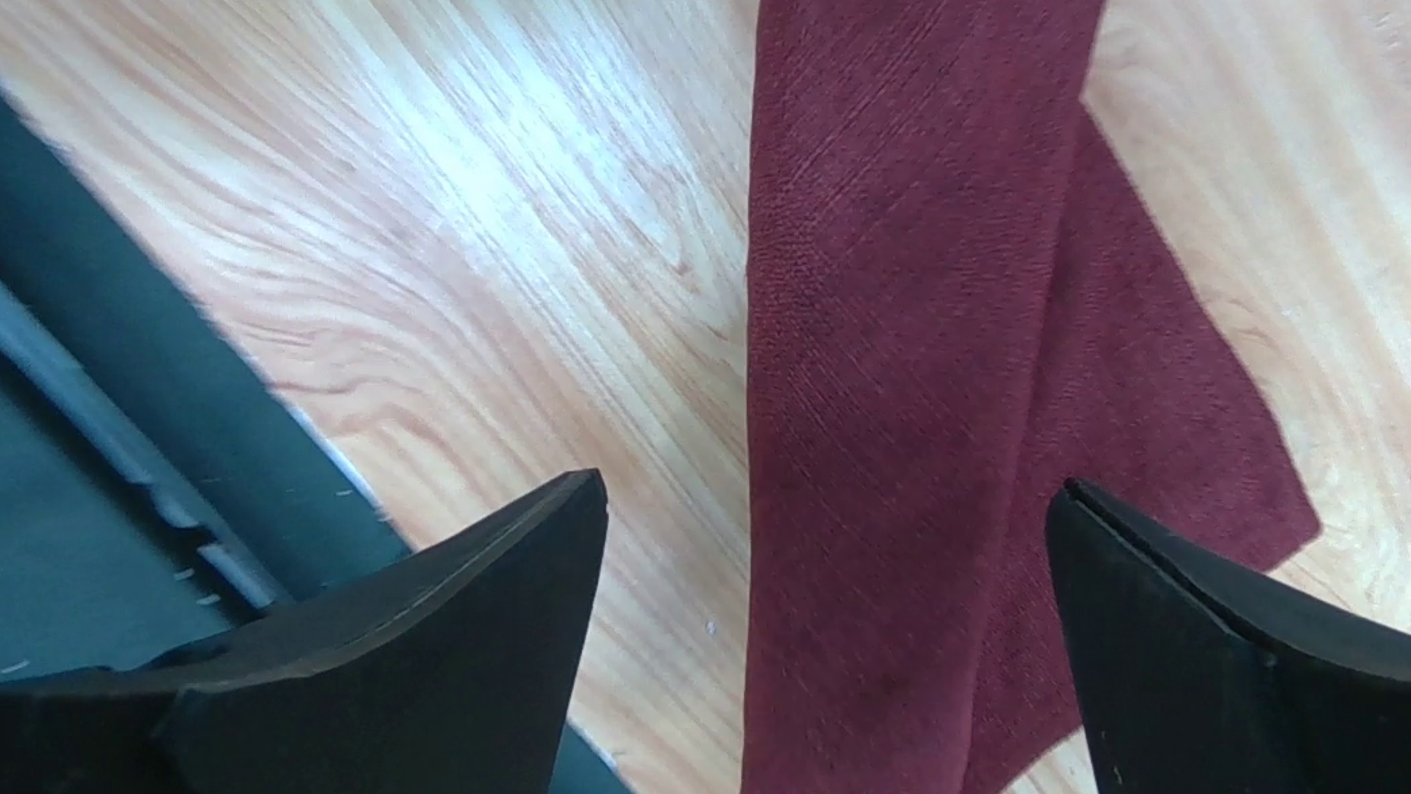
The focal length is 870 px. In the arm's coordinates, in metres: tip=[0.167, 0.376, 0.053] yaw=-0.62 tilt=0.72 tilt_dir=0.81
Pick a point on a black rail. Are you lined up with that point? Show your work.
Black rail: at (93, 463)
Where the gripper would land if lowered straight down: (805, 456)
Gap right in the image ≈ -0.144 m
Gap up in the image ≈ 0.000 m
Image right, in the arm's axes = (cos(yaw), sin(yaw)) = (cos(-0.62), sin(-0.62)) = (0.814, -0.581)
Image up, in the arm's axes = (-sin(yaw), cos(yaw)) = (0.581, 0.814)
Move = gap right × image right + gap up × image up = -0.144 × (0.814, -0.581) + 0.000 × (0.581, 0.814) = (-0.117, 0.084) m
Target = tip + move = (0.167, 0.376) + (-0.117, 0.084) = (0.050, 0.460) m
Distance to move = √((-0.117)² + 0.084²) = 0.144 m
Lined up (within 0.02 m)? 0.144 ≥ 0.02, so no
